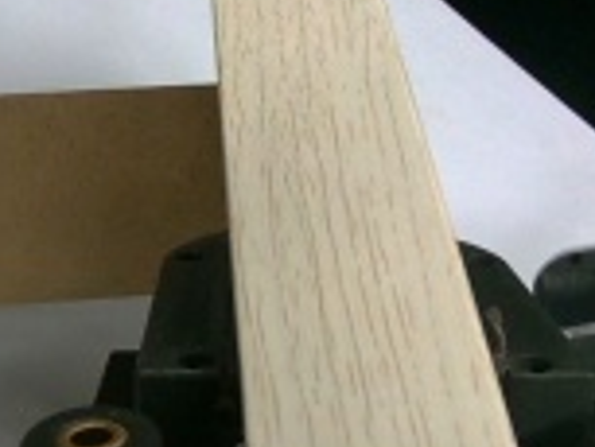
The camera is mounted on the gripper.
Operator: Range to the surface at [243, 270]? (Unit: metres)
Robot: I'd say 0.076 m.
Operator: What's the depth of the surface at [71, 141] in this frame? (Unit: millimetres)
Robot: It's roughly 230 mm from the lens.
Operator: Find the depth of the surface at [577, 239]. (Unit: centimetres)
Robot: 43.5 cm from the camera.
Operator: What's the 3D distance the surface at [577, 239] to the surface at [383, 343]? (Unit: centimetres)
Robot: That's roughly 38.8 cm.
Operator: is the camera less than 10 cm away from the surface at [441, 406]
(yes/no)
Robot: yes
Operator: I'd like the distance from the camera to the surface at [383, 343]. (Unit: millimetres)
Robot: Depth: 71 mm.
